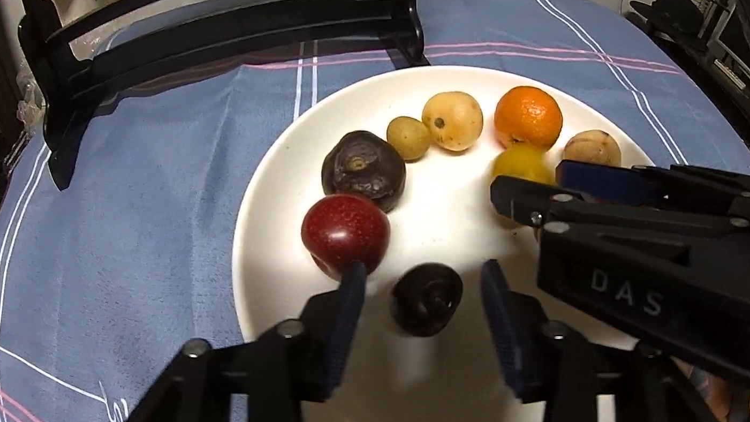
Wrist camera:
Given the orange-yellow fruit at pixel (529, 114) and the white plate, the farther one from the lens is the orange-yellow fruit.
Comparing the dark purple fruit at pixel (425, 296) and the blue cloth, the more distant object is the blue cloth.
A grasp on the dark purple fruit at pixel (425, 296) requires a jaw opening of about 1 in.
